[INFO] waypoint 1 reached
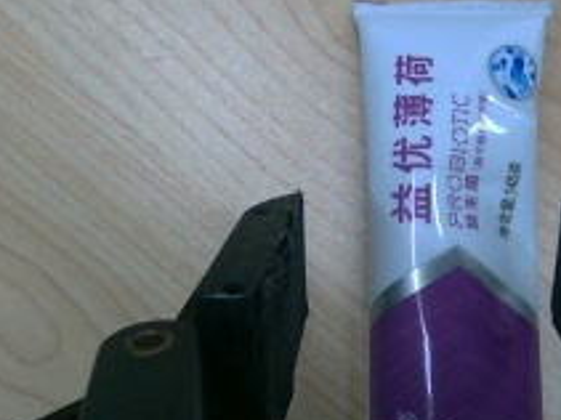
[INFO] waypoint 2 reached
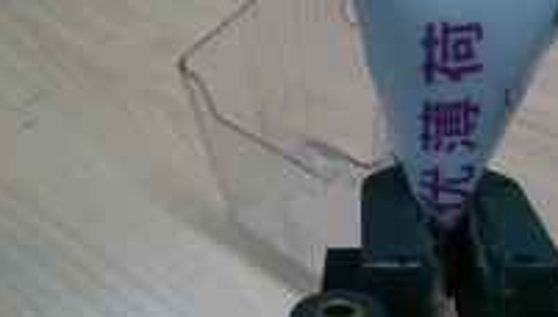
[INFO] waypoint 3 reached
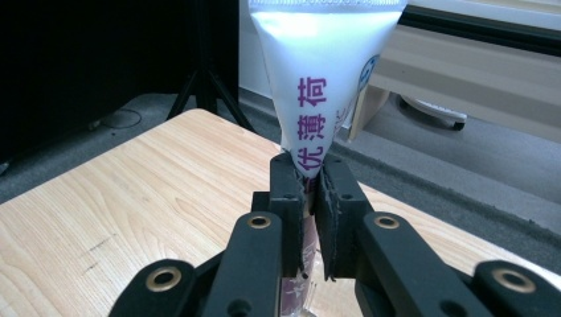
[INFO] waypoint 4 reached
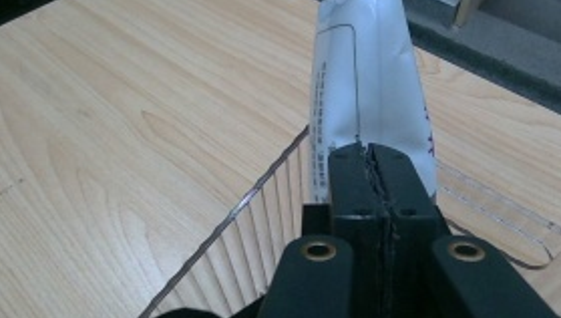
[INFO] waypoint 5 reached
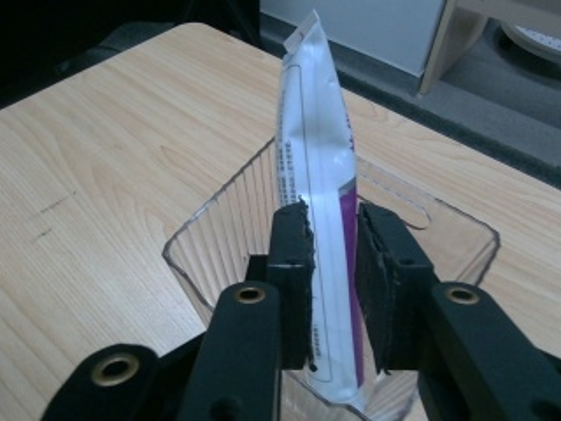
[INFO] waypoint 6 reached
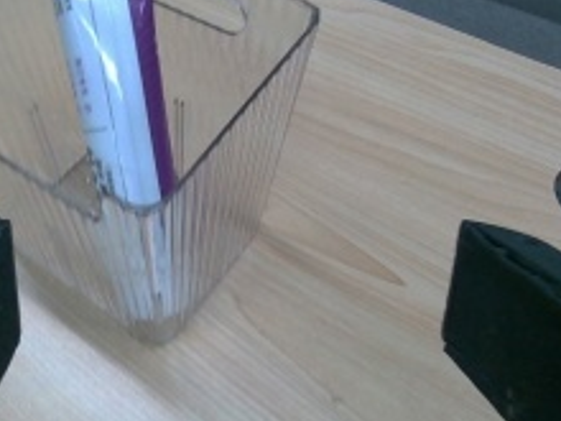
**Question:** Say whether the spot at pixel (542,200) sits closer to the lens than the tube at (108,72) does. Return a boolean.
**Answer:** False

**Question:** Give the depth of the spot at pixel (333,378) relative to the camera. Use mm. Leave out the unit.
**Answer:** 229

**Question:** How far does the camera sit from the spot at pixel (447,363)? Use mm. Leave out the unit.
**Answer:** 240

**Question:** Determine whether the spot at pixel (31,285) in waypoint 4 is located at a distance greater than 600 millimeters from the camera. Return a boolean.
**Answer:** False

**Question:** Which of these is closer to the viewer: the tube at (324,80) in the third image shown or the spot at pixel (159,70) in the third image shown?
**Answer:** tube at (324,80) in the third image shown

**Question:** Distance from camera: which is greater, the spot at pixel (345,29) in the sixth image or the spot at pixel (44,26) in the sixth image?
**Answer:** spot at pixel (345,29) in the sixth image

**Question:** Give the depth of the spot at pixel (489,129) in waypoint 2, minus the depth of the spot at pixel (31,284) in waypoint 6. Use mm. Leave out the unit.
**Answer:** -152

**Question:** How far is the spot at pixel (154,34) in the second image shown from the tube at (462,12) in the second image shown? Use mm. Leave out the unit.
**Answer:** 435

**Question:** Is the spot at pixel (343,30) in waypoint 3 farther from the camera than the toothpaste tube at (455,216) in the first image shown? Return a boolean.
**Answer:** False

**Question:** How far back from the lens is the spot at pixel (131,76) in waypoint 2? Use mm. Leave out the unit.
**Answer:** 449

